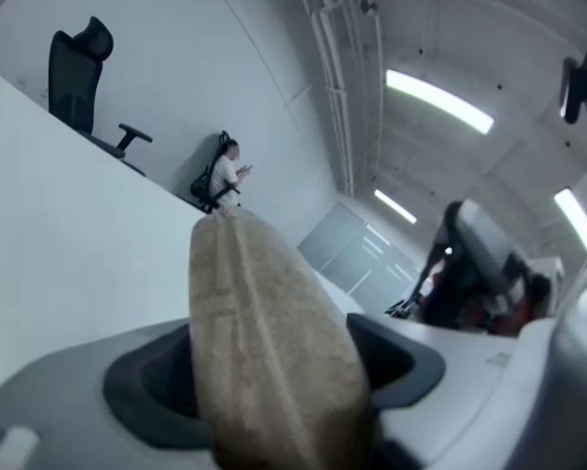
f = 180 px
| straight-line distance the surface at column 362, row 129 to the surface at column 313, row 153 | 1.18 meters |
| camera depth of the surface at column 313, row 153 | 3.27 meters |
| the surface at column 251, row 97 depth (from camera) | 1.77 meters |
